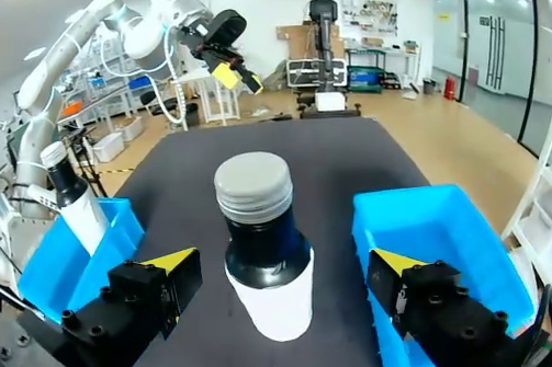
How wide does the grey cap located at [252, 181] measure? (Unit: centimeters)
roughly 3.8 cm
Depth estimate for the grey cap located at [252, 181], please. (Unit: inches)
roughly 4.4 in
